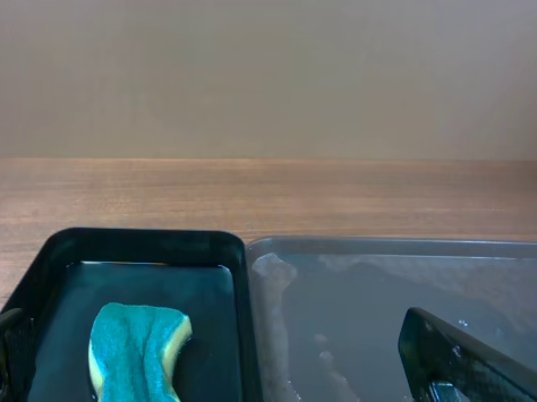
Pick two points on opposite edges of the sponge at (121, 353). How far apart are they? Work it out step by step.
Real size ≈ 6.0 cm
Edges: (88, 350), (176, 358)
Size in pixels = √((176 - 88)² + (358 - 350)²) = 88 px
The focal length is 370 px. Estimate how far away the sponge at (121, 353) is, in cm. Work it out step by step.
Distance = focal length · real size / size in pixels = 370 · 6.0 / 88 = 25.2 cm
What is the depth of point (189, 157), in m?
0.617
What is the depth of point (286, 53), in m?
0.543
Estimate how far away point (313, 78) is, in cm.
56.6
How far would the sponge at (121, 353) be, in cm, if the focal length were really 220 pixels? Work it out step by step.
Distance = focal length · real size / size in pixels = 220 · 6.0 / 88 = 15.0 cm
